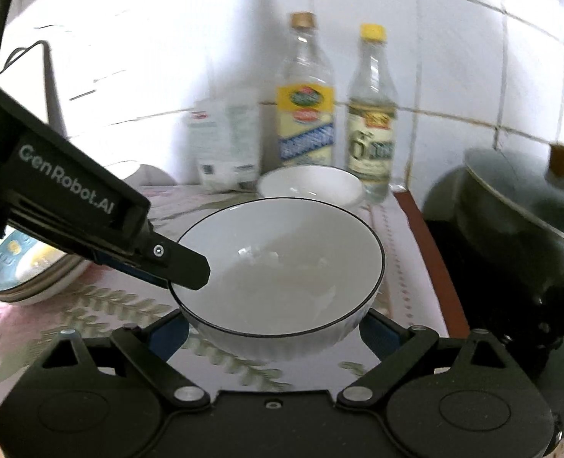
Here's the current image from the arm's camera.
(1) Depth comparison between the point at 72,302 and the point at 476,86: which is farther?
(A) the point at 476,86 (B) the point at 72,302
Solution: A
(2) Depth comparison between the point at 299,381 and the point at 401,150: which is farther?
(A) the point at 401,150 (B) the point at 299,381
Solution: A
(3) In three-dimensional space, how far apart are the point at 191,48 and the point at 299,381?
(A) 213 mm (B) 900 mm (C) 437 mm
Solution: C
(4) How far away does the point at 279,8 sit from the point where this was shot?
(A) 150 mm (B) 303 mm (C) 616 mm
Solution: B
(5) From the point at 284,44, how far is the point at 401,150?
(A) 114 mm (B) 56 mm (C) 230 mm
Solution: C
